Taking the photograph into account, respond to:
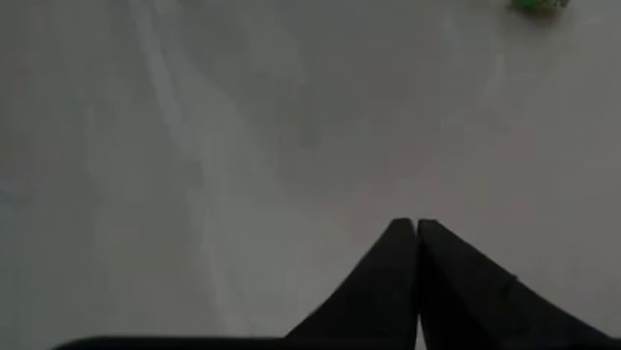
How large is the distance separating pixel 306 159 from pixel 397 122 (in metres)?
0.05

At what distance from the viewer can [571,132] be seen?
0.743 feet

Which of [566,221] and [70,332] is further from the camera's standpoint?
[70,332]

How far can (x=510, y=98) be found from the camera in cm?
24.1

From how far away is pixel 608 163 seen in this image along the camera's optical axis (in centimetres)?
21.7

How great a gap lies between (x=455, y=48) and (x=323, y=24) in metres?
0.08

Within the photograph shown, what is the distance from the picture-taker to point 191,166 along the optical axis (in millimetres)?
268

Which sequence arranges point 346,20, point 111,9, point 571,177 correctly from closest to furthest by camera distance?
point 571,177, point 346,20, point 111,9

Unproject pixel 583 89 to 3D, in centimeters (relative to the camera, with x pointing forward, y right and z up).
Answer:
(23.3, 14.1, 4.4)

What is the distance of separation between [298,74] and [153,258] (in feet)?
0.41

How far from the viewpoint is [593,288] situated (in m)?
0.20

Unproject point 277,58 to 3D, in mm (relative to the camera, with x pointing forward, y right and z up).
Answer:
(283, -18, 68)

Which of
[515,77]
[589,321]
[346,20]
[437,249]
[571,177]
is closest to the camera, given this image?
[437,249]

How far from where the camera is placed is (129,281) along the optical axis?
0.25 metres

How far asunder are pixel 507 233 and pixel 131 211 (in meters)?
0.19

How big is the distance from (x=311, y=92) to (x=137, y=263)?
12.5 cm

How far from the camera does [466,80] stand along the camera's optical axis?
25.0 centimetres

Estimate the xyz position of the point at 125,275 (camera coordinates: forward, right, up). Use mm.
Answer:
(253, -90, -49)

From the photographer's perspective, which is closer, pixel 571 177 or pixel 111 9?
pixel 571 177

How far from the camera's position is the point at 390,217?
23.2 cm

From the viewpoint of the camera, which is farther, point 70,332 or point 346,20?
point 346,20

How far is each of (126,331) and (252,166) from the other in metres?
0.10

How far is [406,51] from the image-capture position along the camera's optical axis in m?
0.27
